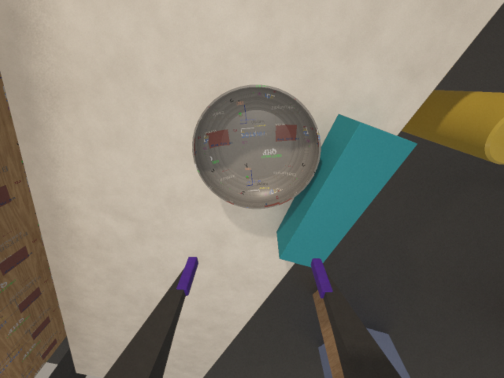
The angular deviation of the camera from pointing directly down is 30 deg.
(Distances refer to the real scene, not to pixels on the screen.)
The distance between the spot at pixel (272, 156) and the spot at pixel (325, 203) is 107 mm.
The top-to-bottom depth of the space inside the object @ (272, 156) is 42 mm.
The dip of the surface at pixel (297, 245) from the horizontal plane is 0 deg.
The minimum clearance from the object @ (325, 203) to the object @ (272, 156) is 7 mm.
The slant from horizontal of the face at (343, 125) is 90 deg.
